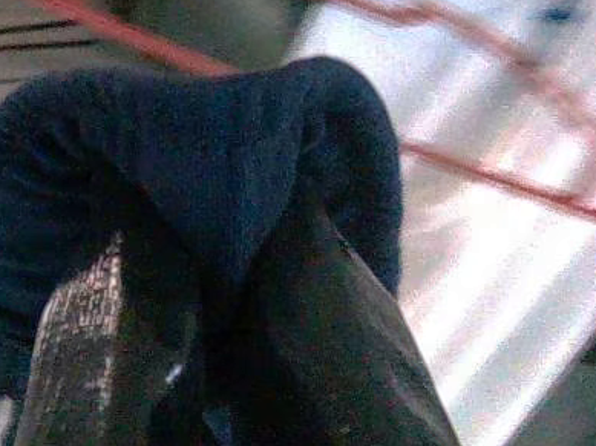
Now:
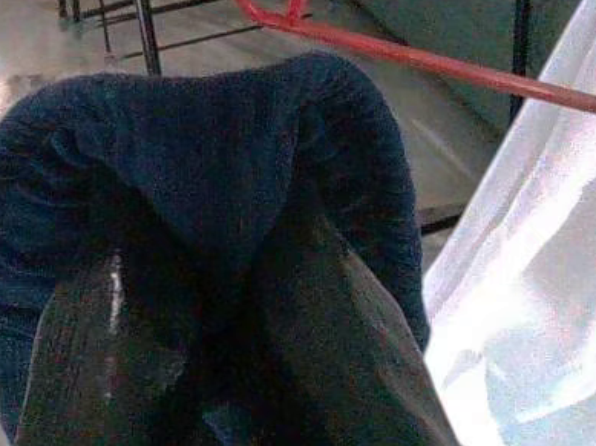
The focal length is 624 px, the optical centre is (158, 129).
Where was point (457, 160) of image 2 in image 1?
hidden
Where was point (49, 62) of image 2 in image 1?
out of view
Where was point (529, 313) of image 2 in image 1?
hidden
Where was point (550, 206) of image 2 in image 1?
hidden
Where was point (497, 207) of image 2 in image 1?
hidden
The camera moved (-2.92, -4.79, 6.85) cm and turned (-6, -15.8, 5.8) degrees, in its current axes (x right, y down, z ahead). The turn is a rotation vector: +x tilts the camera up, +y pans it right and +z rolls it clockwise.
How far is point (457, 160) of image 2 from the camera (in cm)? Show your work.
In image 1: hidden, so can't triangulate
Depth by eye ≈ 102.5 cm
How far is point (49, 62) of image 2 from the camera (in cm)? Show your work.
In image 1: out of view, so can't triangulate
Depth by eye ≈ 127.3 cm
